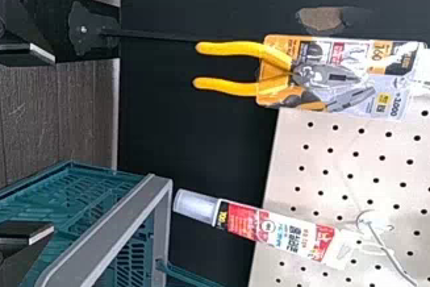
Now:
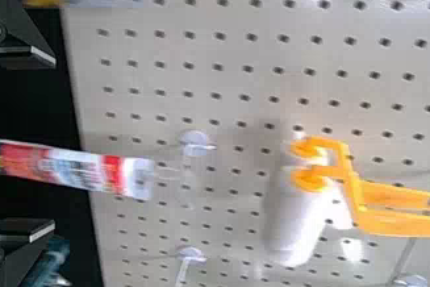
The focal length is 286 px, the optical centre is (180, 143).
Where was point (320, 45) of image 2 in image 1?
out of view
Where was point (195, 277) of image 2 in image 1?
out of view
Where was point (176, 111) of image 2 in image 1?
[362, 192]
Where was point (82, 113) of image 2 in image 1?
[270, 184]
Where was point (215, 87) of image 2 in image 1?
[403, 177]
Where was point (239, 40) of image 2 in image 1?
out of view
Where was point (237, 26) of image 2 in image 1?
out of view
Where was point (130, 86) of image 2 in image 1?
[323, 167]
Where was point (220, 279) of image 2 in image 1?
out of view
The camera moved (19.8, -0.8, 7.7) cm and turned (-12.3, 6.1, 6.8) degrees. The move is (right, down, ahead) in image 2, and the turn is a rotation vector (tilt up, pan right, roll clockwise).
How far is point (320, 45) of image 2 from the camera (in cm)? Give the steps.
In image 1: out of view, so can't triangulate
Estimated depth ≈ 26.3 cm
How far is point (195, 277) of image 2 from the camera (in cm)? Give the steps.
In image 1: out of view, so can't triangulate
Estimated depth ≈ 41.7 cm
